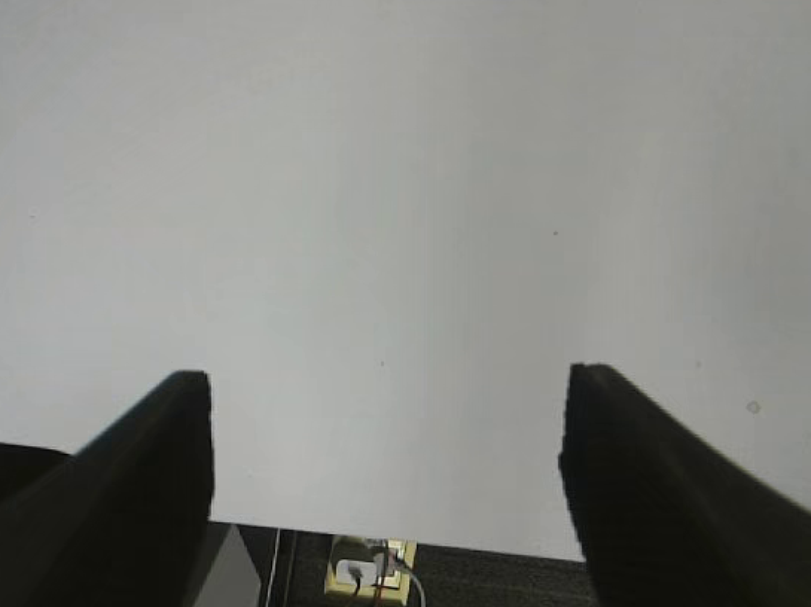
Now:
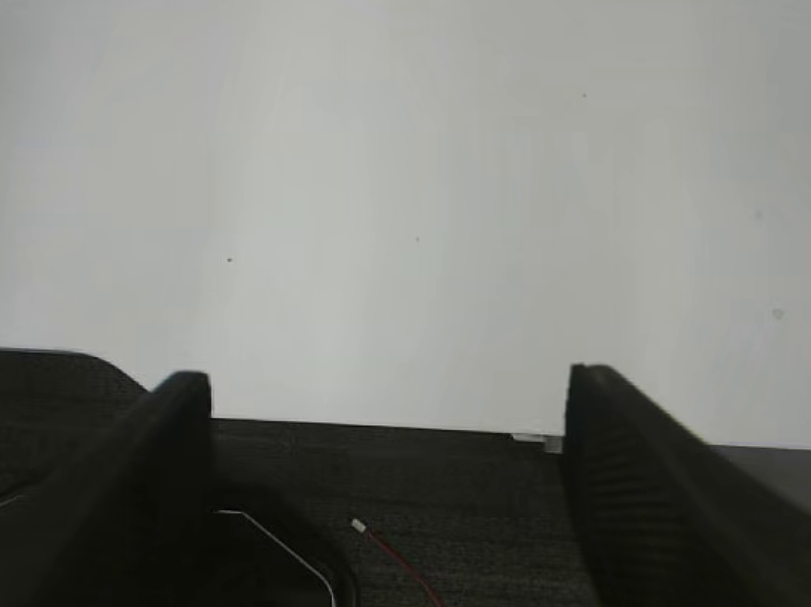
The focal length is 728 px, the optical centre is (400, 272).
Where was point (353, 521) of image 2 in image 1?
hidden
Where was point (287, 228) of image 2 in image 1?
[251, 344]
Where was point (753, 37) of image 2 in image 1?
[728, 186]
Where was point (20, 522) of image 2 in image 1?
on the gripper
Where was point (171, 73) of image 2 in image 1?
[143, 174]
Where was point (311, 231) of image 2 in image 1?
[274, 348]
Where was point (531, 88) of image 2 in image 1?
[502, 220]
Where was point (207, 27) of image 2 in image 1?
[182, 125]
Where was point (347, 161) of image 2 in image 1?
[314, 281]
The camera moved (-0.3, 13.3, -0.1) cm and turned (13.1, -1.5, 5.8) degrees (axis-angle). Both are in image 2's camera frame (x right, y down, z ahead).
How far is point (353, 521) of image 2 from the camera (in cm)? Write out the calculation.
Match in image 1: hidden, so can't triangulate
Depth ≈ 95.1 cm
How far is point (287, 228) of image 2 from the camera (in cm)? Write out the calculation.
Match in image 1: (251, 344)
Lens distortion: small
With the camera's turn undone = (251, 344) rotated by (-13.1, 1.5, -5.8) degrees = (281, 533)
Parallax in y = 533 − 228 = 305 px
Pixels from centre = 533 − 272 = 261 px
Depth = (focal length × move down − pixels from centre × move ahead) / parallax = (728 × 13.3 − 261 × (-0.1)) / 305 = (9682.4 − (-26.1)) / 305 = 9708.5 / 305 = 31.8 cm
